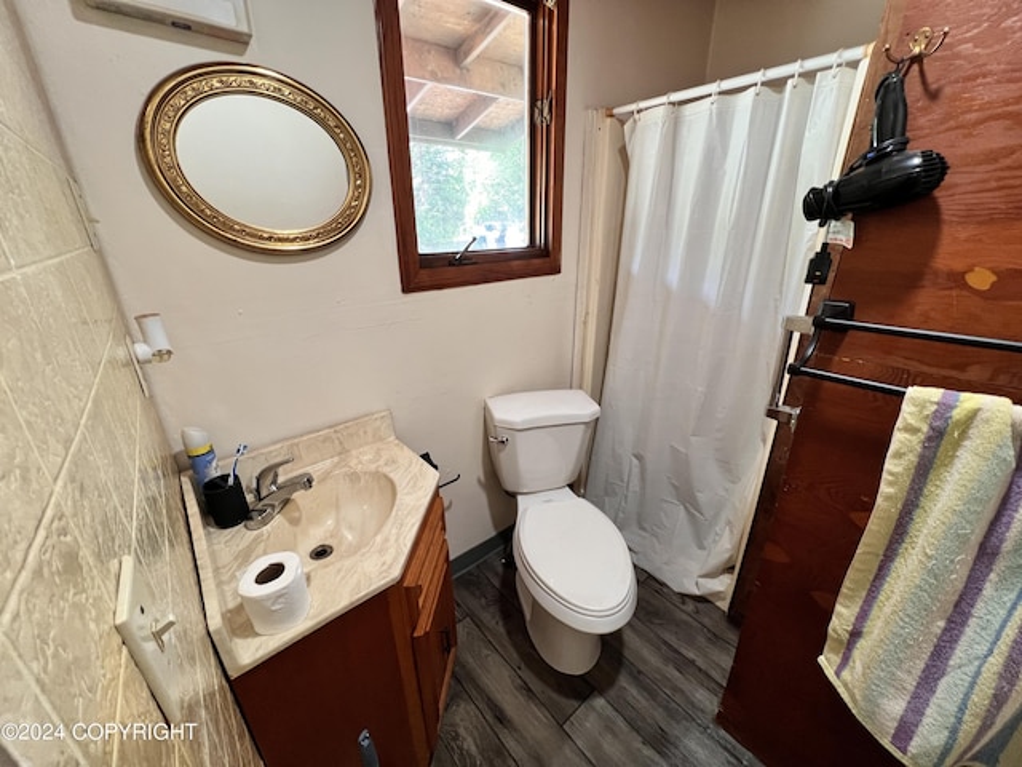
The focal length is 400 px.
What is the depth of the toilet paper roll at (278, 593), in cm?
67.4
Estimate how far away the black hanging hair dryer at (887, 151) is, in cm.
63.6
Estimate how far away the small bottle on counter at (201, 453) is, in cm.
93.5
